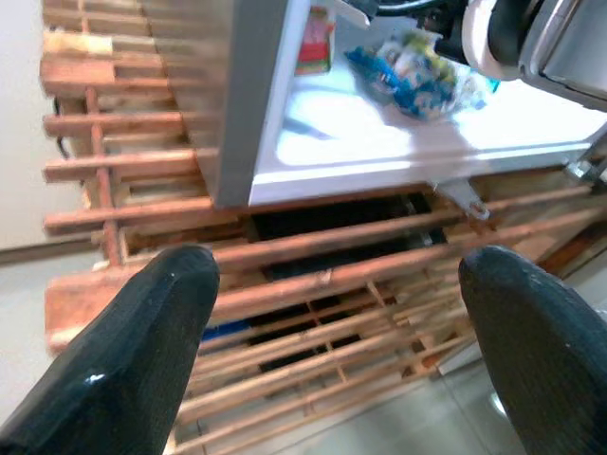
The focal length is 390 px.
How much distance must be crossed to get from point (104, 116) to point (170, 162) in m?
0.060

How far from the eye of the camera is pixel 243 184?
238 mm

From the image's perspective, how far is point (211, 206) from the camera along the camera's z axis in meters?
0.247

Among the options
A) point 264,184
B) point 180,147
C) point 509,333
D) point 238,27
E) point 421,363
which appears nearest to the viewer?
point 509,333

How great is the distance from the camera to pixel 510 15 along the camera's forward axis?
0.618ft

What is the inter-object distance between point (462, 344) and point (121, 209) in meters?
0.621

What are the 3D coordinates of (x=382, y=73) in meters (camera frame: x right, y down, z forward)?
(0.062, -0.127, 0.314)

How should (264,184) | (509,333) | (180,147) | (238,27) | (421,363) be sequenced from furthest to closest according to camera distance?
(421,363) > (180,147) > (264,184) > (238,27) > (509,333)

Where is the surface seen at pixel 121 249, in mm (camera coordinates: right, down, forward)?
(-105, 12, 217)

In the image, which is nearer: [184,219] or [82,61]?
[184,219]

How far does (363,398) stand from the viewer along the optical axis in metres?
0.768

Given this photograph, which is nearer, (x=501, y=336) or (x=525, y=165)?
(x=501, y=336)

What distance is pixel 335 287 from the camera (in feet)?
0.837

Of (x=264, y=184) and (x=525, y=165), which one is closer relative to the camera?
(x=264, y=184)

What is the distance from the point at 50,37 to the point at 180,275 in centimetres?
34.5

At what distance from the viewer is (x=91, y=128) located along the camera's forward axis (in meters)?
0.268

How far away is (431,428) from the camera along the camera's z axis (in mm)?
819

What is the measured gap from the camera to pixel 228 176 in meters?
0.228

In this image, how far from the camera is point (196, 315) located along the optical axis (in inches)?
3.36

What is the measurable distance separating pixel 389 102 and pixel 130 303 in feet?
0.963

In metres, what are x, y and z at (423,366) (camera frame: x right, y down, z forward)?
(0.240, 0.284, 0.791)

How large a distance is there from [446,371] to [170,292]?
2.908 ft
